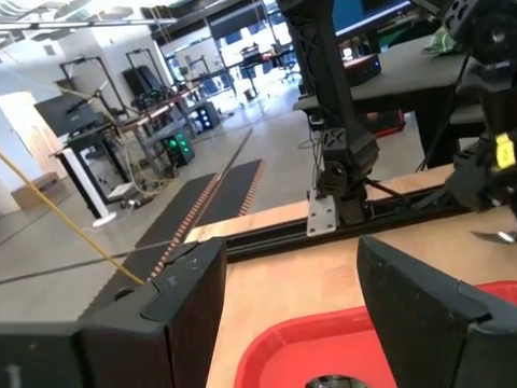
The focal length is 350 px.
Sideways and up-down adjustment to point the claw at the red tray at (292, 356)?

1.1 inches right, 10.2 inches down

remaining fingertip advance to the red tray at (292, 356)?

8.8 inches

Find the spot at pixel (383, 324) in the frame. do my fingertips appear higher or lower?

higher

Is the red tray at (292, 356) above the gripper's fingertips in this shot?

no

